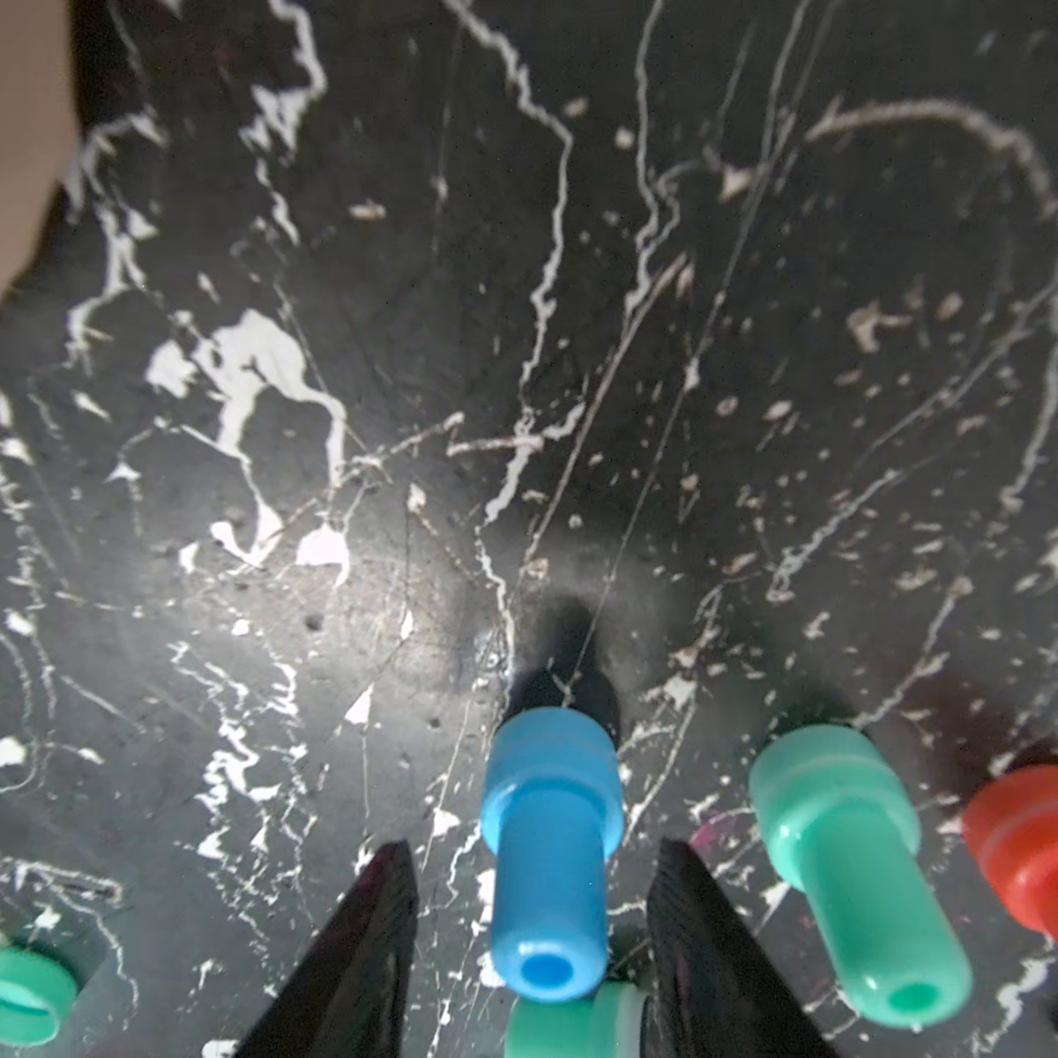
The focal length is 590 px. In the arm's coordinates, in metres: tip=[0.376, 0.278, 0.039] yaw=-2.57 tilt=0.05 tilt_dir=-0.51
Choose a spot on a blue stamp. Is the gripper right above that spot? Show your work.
Blue stamp: pixel (546, 870)
Where the gripper would land: (542, 873)
Gap right in the picture ≈ 0.001 m
Gap up in the picture ≈ 0.007 m
Picture right, in the arm's axes = (cos(yaw), sin(yaw)) = (cos(-2.57), sin(-2.57)) = (-0.841, -0.541)
Picture up, in the arm's axes = (-sin(yaw), cos(yaw)) = (0.541, -0.841)
Move = gap right · picture right + gap up · picture up = 0.001 · (-0.841, -0.541) + 0.007 · (0.541, -0.841) = (0.003, -0.006) m
Target = tip + move = (0.376, 0.278) + (0.003, -0.006) = (0.379, 0.272) m
Length of the move = √(0.003² + (-0.006)²) = 0.007 m
Lined up (within 0.02 m)? 0.007 < 0.02, so yes
